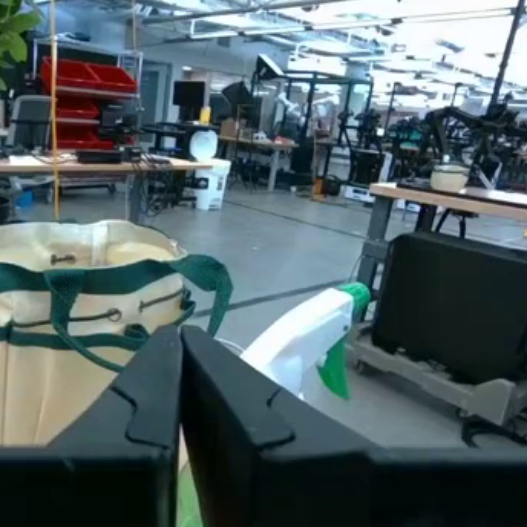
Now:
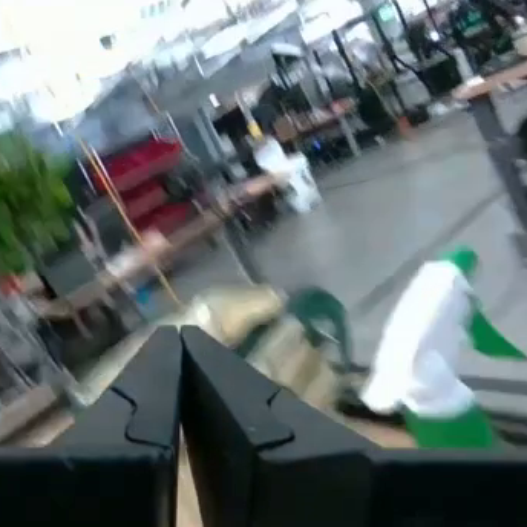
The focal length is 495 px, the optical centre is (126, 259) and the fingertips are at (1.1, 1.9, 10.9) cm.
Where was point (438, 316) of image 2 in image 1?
[304, 336]
